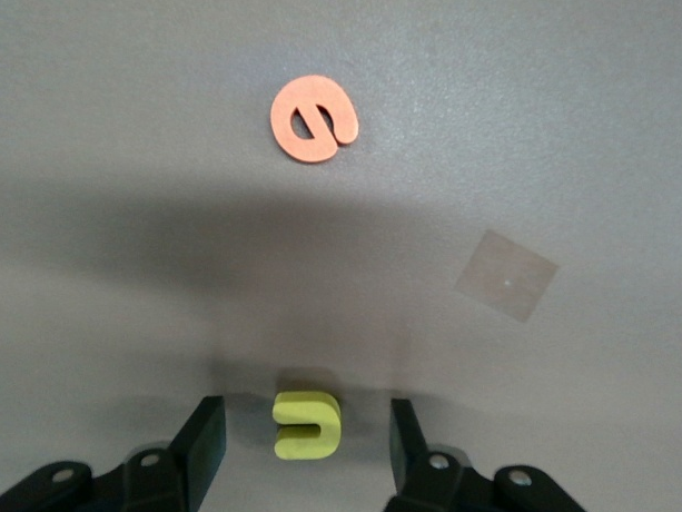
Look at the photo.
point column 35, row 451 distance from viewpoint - 16.0 centimeters
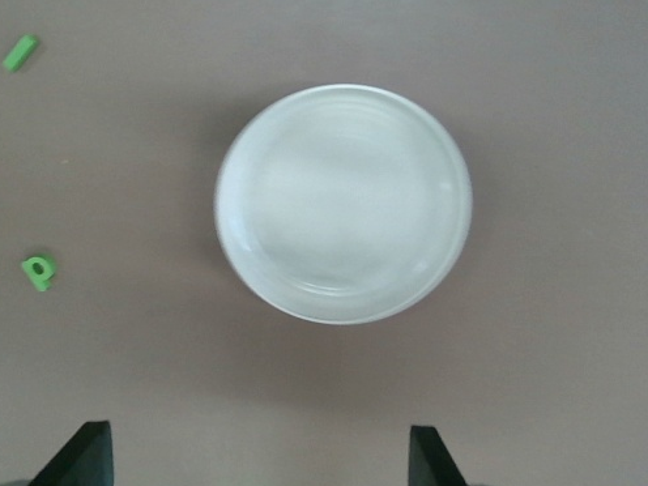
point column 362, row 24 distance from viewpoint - 37.3 centimeters
